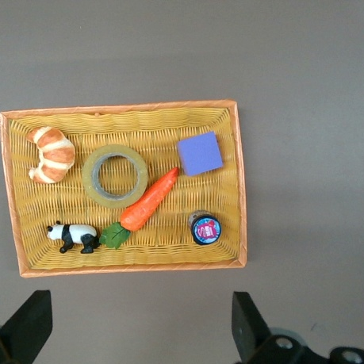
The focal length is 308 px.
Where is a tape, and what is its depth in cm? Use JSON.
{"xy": [116, 199], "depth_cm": 53.4}
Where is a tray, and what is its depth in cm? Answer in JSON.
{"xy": [167, 133], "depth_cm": 56.5}
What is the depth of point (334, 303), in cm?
59.9
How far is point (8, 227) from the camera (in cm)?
58.3
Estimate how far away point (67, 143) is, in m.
0.531
